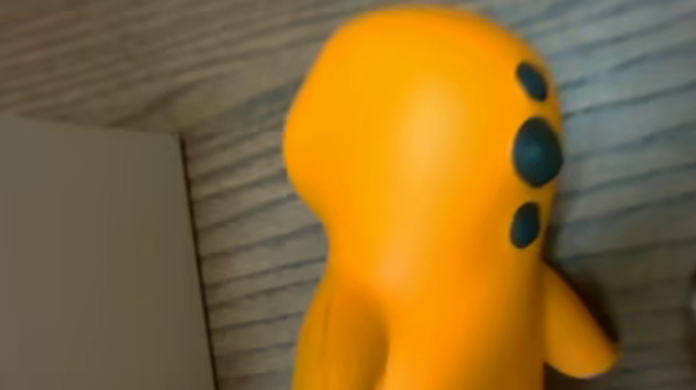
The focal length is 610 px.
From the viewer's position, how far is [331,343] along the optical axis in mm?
118

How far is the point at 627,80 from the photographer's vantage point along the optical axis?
16.2 centimetres

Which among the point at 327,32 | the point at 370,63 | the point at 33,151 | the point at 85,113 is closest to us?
the point at 370,63

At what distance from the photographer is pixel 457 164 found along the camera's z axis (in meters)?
0.117

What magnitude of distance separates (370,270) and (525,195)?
0.034 meters

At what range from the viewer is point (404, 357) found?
12.0 cm

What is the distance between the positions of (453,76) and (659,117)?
0.076 meters

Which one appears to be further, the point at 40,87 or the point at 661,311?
the point at 40,87

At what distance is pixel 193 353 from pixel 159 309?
2.1cm

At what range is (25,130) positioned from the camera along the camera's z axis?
0.155 metres

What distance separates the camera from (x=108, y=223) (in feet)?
0.580

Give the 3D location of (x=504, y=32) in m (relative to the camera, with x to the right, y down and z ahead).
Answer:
(0.033, -0.034, 0.127)

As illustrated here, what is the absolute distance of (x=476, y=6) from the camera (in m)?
0.176

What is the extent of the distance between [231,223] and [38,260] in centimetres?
6.2

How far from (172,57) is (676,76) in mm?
155

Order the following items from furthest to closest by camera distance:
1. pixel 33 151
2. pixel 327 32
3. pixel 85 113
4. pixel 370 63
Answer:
pixel 85 113 → pixel 327 32 → pixel 33 151 → pixel 370 63

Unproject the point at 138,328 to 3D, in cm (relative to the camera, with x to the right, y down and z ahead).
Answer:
(-6.0, 3.9, 18.1)

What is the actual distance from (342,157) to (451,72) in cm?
2.8

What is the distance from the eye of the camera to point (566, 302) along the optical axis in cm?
15.1

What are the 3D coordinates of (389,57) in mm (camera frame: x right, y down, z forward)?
(9, -27, 122)

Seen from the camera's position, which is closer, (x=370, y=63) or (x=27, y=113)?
(x=370, y=63)

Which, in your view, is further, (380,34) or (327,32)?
(327,32)

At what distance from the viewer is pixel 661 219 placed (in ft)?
0.523
